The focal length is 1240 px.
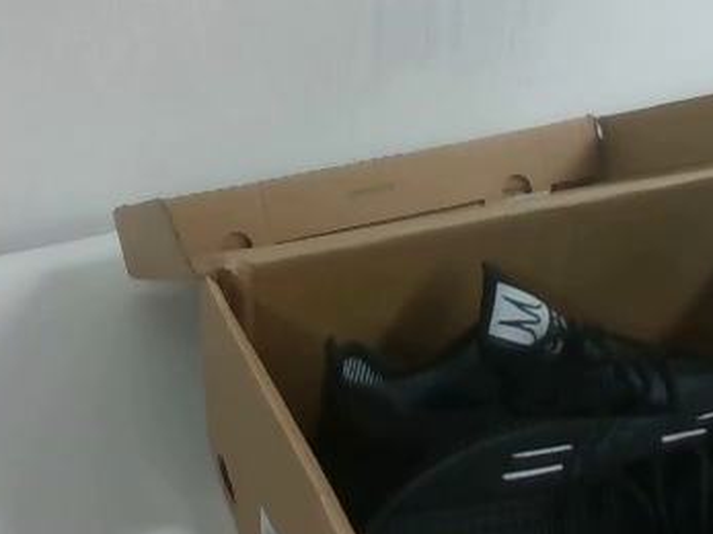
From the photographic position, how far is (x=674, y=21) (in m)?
0.886

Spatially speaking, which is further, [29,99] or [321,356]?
[29,99]

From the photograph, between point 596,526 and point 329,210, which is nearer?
point 596,526

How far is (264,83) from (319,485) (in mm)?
403

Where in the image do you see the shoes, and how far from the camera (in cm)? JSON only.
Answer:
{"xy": [566, 498], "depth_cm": 48.3}

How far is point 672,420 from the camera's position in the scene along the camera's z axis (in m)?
0.519

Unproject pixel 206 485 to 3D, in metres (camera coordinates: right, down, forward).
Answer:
(-0.073, 0.106, 0.597)

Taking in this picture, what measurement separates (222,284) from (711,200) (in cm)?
24.9

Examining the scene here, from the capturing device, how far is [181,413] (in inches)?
25.11

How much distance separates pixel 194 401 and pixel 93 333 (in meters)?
0.081

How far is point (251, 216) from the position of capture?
0.728m

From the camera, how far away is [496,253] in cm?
57.7

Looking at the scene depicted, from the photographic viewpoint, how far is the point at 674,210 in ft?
2.000

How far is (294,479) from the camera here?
1.431ft

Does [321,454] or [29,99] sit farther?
[29,99]

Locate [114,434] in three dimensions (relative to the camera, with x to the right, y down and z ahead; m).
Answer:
(-0.123, 0.085, 0.624)

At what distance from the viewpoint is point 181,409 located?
641 mm

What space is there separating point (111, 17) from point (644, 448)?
1.259ft
